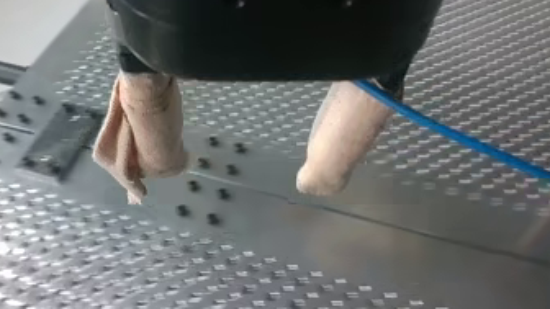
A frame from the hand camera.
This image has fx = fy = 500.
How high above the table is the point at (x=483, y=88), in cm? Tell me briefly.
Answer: Measured up from the table, the point at (x=483, y=88) is at 0.0 cm.
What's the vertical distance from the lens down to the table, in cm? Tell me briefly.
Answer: The camera is 39.7 cm above the table.
